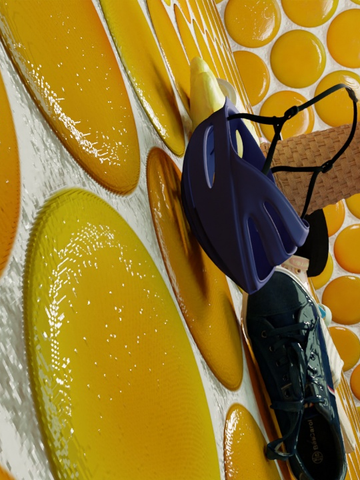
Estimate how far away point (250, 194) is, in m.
0.61
